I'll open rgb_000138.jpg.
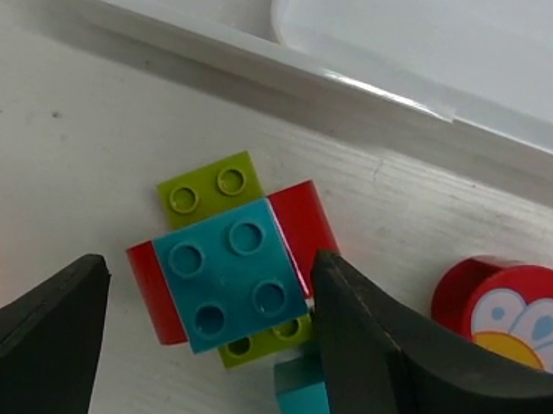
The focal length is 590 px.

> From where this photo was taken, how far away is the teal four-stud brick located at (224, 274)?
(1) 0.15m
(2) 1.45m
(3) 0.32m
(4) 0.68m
1
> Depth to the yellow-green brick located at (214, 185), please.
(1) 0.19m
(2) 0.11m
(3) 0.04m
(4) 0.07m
1
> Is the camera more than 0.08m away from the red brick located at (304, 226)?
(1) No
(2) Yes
2
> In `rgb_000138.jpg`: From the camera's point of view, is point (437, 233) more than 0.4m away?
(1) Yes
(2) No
2
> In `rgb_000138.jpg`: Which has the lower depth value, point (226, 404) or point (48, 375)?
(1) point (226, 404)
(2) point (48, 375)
2
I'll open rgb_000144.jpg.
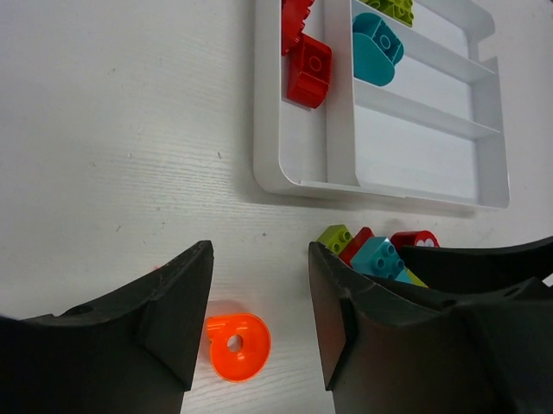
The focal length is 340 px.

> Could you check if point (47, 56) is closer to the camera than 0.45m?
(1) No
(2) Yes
2
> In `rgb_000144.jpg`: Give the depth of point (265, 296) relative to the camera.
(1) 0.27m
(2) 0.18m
1
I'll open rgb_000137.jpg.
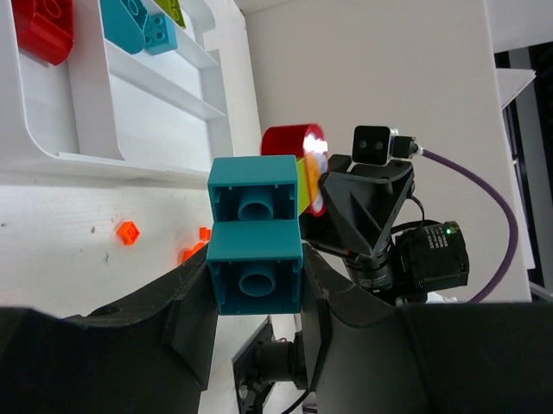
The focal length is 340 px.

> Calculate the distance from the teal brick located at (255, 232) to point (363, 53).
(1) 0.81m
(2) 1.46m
1
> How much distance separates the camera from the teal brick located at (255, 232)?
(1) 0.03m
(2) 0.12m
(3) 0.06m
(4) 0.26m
2
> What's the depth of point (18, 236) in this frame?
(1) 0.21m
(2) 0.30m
1
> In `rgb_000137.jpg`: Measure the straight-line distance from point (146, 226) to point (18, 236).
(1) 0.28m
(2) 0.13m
2
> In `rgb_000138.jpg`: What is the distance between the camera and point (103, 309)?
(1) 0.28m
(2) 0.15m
2
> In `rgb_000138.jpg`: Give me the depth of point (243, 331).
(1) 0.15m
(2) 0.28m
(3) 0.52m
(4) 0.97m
1
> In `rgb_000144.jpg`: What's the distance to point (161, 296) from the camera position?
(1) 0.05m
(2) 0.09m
2
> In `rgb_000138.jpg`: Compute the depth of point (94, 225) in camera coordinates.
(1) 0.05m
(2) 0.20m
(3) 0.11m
2
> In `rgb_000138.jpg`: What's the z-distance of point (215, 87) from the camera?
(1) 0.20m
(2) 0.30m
1
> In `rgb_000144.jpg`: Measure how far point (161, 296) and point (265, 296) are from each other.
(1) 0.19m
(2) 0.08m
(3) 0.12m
1
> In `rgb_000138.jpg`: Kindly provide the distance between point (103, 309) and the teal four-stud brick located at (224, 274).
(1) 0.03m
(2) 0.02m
1
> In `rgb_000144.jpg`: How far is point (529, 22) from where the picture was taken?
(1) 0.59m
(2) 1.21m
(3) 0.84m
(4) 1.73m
1
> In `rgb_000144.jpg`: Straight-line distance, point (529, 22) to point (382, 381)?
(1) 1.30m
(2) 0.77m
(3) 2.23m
2
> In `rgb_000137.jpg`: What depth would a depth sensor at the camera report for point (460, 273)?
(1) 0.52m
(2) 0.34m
2
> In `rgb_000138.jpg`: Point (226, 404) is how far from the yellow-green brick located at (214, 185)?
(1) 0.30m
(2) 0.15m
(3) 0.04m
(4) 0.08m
4
